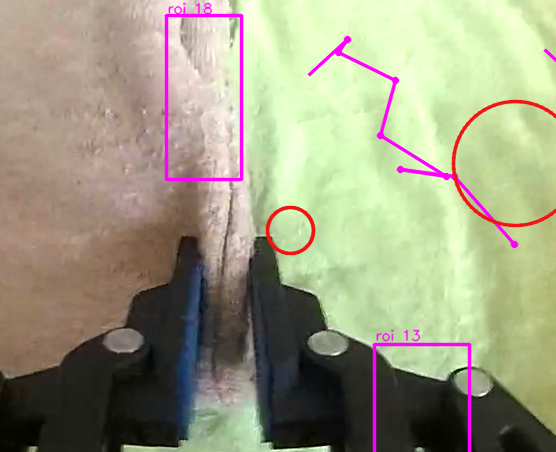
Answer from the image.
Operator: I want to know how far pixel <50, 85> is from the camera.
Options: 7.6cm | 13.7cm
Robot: 13.7cm
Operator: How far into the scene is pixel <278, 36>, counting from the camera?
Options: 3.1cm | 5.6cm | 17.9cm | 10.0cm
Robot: 17.9cm
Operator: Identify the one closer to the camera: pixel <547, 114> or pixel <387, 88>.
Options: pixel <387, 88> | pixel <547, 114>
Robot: pixel <547, 114>
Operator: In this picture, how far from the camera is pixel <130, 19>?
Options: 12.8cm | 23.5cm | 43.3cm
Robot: 12.8cm
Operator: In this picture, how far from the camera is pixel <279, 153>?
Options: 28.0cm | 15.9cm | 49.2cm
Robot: 15.9cm
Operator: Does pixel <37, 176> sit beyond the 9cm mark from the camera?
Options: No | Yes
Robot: Yes
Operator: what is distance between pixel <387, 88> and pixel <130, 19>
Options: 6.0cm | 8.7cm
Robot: 8.7cm
